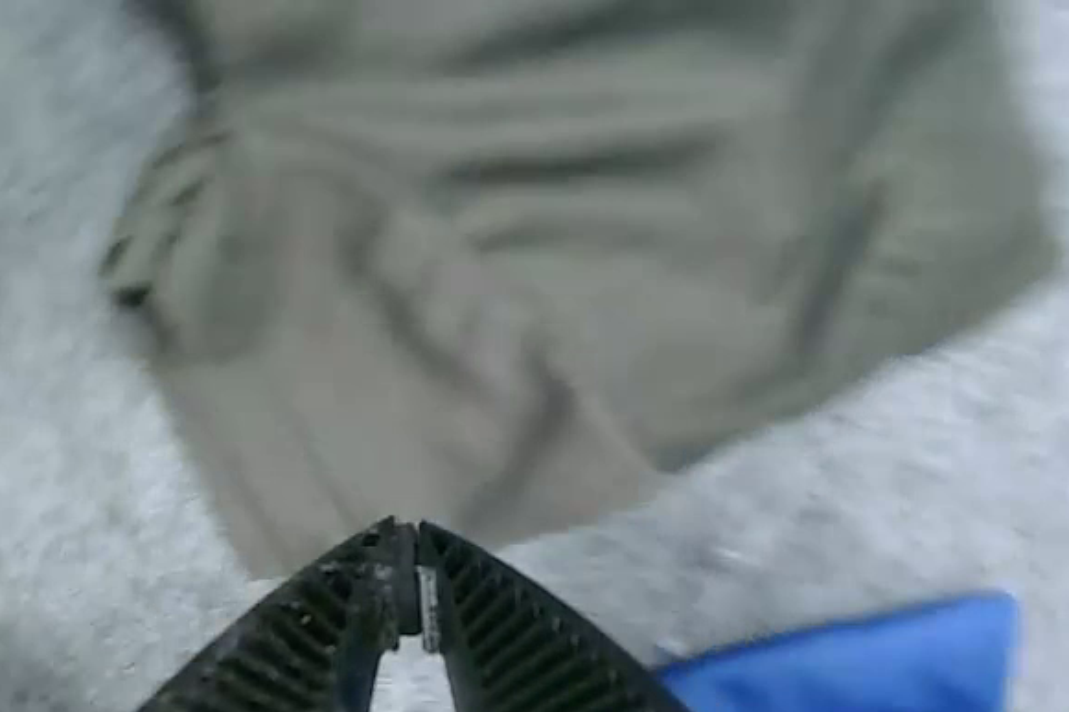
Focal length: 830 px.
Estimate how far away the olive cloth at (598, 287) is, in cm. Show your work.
Actual size ≈ 22.9 cm
Opposite edges: (109, 287), (1023, 287)
Size in pixels = 1023 - 109 = 914 px
Depth = focal length · actual size / size in pixels = 830 · 22.9 / 914 = 20.8 cm
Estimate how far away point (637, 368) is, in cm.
21.4
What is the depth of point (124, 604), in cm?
22.2
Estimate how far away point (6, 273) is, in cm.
18.8
